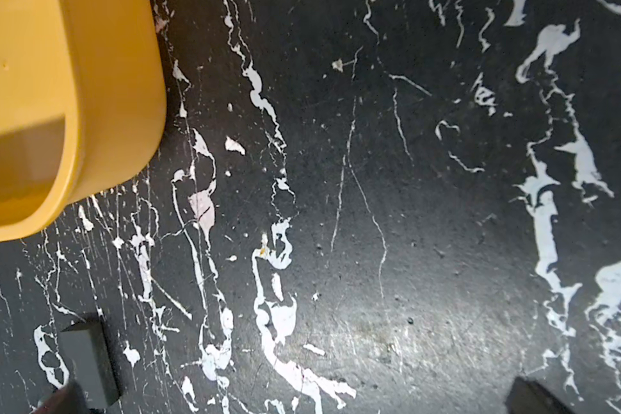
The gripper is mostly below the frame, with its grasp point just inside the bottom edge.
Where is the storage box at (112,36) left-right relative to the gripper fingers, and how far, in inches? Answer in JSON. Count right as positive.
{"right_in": -2.9}
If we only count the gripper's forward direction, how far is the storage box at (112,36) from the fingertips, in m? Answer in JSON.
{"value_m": 0.102}
